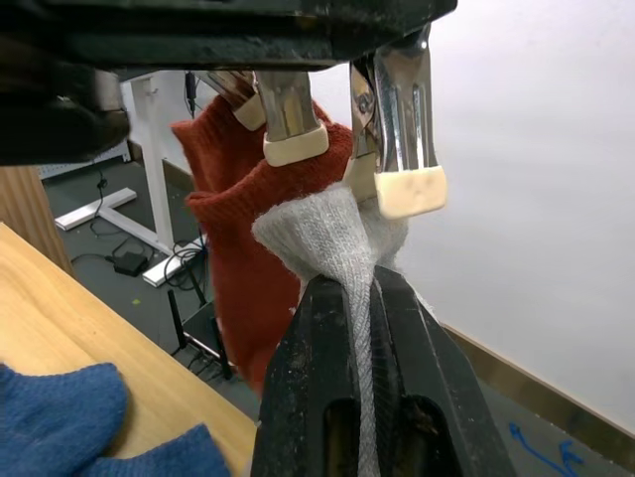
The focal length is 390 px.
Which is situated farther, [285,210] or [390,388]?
[285,210]

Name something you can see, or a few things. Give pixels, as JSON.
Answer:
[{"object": "metal clip", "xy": [401, 130]}, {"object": "brick red knit sock", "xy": [251, 251]}]

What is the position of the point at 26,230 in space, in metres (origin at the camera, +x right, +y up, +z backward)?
(-0.310, 0.008, -0.408)

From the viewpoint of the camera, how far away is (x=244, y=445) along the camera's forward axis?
230 millimetres

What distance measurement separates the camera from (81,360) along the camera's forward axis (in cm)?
26.0

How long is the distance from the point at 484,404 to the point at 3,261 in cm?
39.6

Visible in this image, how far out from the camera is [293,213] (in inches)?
3.36

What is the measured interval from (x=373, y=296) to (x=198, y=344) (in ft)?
3.273

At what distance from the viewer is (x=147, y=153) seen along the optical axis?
111.1cm

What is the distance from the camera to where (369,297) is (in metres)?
0.079

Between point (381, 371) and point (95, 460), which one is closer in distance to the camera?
point (381, 371)

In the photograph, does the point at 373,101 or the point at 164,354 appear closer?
the point at 373,101

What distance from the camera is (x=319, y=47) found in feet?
0.203

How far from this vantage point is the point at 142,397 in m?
0.248

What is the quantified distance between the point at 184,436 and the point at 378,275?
0.666 ft

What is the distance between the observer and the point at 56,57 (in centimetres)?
6.2

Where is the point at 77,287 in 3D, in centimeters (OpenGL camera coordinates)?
(-19.4, -4.1, -31.1)

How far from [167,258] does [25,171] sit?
34.59 inches
